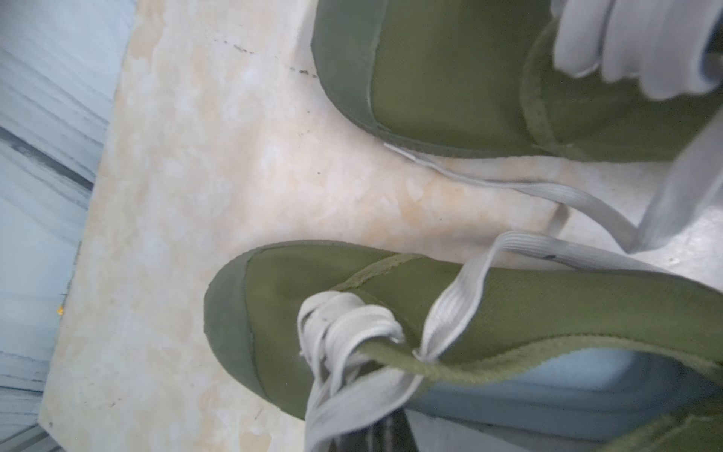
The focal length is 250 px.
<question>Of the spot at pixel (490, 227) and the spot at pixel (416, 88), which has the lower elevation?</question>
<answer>the spot at pixel (490, 227)</answer>
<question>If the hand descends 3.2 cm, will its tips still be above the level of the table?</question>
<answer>yes</answer>
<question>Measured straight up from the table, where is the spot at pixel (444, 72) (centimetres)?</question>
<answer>~3.8 cm</answer>
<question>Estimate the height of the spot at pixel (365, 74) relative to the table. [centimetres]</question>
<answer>~3.4 cm</answer>
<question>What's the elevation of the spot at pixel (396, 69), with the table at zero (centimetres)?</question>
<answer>~3.6 cm</answer>
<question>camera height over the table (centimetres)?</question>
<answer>~15.1 cm</answer>
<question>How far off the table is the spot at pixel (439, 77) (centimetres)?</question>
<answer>~3.8 cm</answer>
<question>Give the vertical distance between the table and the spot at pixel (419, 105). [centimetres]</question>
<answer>~3.5 cm</answer>
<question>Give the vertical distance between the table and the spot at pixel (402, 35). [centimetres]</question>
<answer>~3.8 cm</answer>
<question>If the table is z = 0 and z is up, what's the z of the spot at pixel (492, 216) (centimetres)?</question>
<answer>~0.0 cm</answer>
